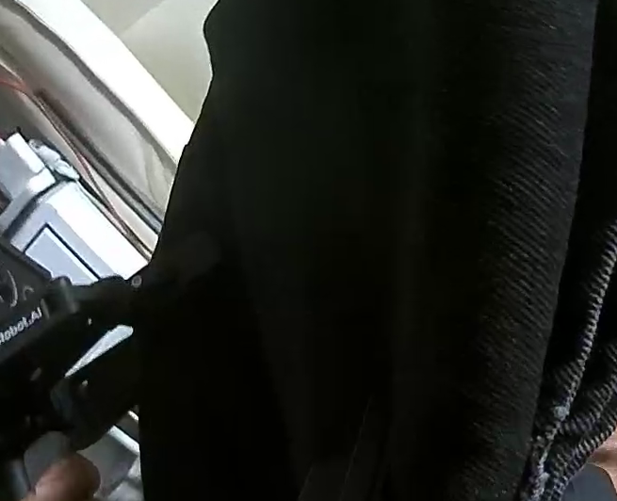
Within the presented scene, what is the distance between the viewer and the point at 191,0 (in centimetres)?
82.9

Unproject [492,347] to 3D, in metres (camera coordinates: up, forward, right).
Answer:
(-0.012, 0.070, 0.022)

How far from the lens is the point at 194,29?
82.6 centimetres

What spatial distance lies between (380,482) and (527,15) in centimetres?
7.0

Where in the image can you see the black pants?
[425,155]

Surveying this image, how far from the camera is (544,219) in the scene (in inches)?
2.68

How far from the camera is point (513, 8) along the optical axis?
6.7cm

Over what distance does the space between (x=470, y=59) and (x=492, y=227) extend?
0.02 metres

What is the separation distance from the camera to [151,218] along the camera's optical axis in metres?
0.78

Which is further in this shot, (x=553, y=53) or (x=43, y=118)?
(x=43, y=118)

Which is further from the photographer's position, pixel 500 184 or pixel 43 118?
pixel 43 118

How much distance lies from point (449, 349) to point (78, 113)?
2.485 feet

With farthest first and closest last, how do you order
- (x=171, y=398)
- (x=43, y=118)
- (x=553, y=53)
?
(x=43, y=118), (x=171, y=398), (x=553, y=53)

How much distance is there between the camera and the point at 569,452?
0.261 feet

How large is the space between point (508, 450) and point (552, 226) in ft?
0.10

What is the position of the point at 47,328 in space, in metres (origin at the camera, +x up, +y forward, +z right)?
(-0.023, 0.180, -0.086)

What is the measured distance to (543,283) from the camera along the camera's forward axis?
0.07m

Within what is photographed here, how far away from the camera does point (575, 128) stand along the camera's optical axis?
2.63 inches
